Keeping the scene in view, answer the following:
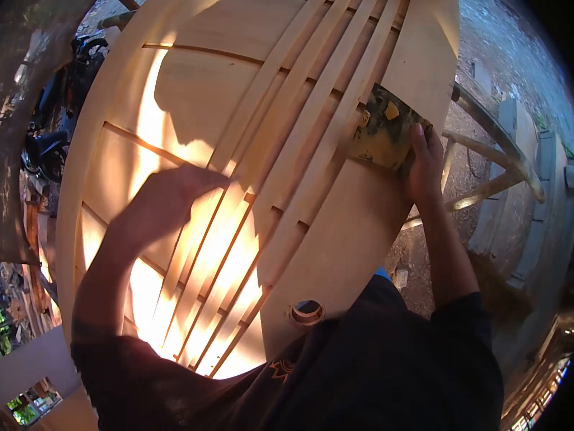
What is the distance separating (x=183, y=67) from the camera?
330mm

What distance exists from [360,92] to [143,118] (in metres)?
0.409

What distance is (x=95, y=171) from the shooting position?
1.210 ft

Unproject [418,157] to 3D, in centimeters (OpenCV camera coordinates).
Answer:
(17.9, -7.7, 25.2)

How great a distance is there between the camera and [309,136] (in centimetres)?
32.7

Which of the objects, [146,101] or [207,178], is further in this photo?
[146,101]

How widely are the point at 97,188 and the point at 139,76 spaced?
11.07 inches

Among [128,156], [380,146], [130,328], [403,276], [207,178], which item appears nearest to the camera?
[207,178]

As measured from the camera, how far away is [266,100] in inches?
12.67

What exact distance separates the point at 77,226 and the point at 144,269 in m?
0.274

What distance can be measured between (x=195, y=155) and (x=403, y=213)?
35.5 centimetres

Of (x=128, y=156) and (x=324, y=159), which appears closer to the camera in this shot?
(x=324, y=159)

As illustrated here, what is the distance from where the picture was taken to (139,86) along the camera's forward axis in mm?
340

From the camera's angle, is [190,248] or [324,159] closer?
[324,159]

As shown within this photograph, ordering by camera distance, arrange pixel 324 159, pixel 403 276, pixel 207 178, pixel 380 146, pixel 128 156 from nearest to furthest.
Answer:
pixel 207 178 → pixel 380 146 → pixel 324 159 → pixel 128 156 → pixel 403 276

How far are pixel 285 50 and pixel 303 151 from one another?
18.9cm

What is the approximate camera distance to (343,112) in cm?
31.1

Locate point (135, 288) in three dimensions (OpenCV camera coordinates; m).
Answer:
(-0.337, 0.163, 0.392)

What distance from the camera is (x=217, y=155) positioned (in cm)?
34.0

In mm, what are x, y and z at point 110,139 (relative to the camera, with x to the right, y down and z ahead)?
(-389, -180, 358)

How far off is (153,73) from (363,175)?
1.499ft

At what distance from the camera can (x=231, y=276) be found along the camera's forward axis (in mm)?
359

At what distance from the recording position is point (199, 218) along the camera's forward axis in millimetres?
355
